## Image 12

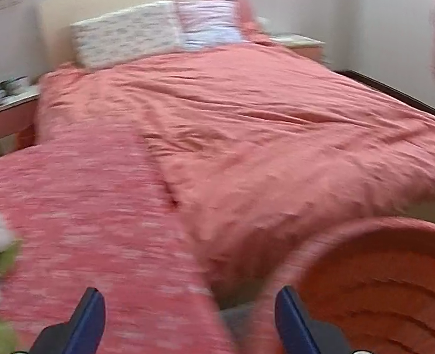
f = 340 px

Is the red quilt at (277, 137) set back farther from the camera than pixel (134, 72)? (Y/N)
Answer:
N
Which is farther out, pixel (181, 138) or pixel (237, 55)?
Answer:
pixel (237, 55)
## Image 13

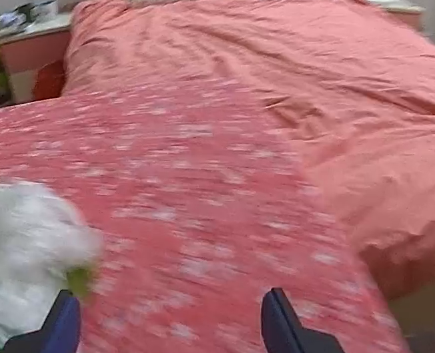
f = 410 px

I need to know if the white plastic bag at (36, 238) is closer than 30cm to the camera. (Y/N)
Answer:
Y
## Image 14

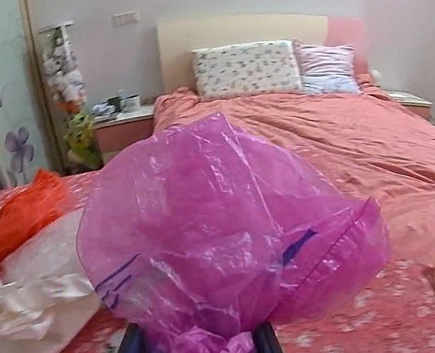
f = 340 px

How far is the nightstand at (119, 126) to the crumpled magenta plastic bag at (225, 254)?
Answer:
204.4cm
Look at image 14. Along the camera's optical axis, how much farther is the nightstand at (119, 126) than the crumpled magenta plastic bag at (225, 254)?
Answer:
192.5cm
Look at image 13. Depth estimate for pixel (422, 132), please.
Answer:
84.1cm
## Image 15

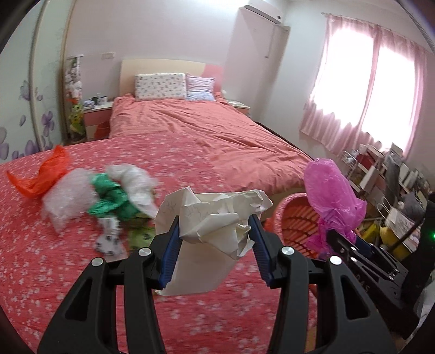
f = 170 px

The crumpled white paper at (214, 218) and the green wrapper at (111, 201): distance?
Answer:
20.9cm
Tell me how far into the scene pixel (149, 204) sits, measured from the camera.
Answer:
22.6cm
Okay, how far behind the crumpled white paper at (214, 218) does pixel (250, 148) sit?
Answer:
102.9cm
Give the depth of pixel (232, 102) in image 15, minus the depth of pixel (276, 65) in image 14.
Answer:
38.9cm
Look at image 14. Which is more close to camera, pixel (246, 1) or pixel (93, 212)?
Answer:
pixel (93, 212)
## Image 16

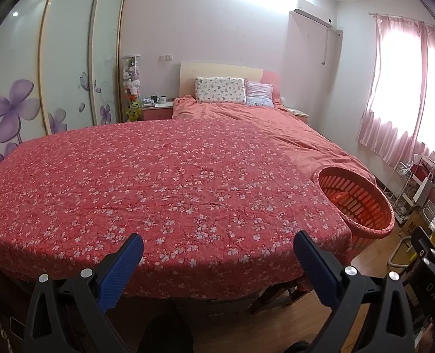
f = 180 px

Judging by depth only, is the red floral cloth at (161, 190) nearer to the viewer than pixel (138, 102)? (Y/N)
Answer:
Y
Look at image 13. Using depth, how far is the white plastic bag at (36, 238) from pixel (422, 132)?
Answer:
86.6cm
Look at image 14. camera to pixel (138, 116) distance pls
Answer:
203.7cm
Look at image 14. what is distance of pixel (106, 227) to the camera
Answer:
14.1cm
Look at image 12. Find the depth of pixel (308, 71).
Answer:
158.6cm
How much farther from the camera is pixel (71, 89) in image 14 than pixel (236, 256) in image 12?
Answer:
143.9cm
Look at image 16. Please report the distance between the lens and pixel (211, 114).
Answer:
167.6cm
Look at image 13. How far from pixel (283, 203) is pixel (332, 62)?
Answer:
106.3cm
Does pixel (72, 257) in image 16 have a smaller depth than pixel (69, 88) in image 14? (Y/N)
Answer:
Y
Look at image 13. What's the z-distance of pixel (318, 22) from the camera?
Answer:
156.6cm
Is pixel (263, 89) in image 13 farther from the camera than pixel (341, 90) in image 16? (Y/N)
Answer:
N
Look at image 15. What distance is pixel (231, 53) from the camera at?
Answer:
209.8cm
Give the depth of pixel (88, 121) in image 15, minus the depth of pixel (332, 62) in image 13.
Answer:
24.6cm
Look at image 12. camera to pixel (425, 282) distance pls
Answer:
30.2cm
